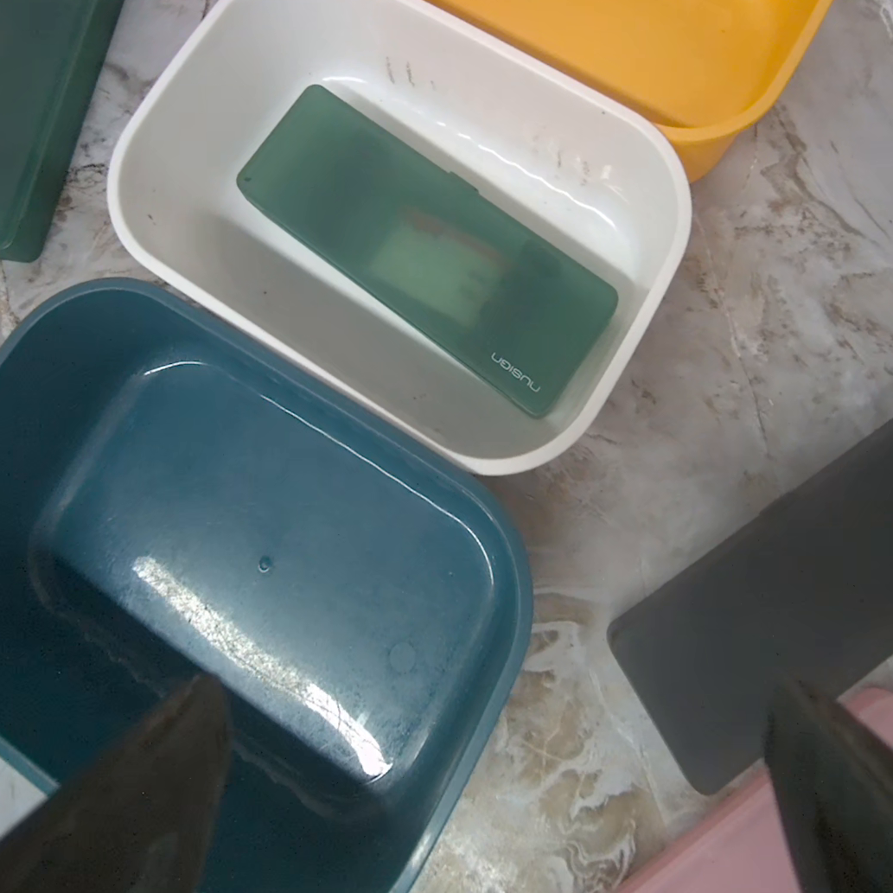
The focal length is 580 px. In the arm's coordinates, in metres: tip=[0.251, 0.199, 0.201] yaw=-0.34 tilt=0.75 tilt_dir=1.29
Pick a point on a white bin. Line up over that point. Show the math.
White bin: pixel (553, 150)
Going straight down, the gripper lands at: (520, 628)
Error right in the image ≈ 0.017 m
Error up in the image ≈ 0.207 m
Image right, in the arm's axes = (cos(yaw), sin(yaw)) = (cos(-0.34), sin(-0.34)) = (0.943, -0.333)
Image up, in the arm's axes = (-sin(yaw), cos(yaw)) = (0.333, 0.943)
Move = error right × image right + error up × image up = 0.017 × (0.943, -0.333) + 0.207 × (0.333, 0.943) = (0.085, 0.190) m
Goal = tip + move = (0.251, 0.199) + (0.085, 0.190) = (0.336, 0.389) m
Distance to move = √(0.085² + 0.190²) = 0.208 m
Lined up already (within 0.02 m)? 0.208 ≥ 0.02, so no
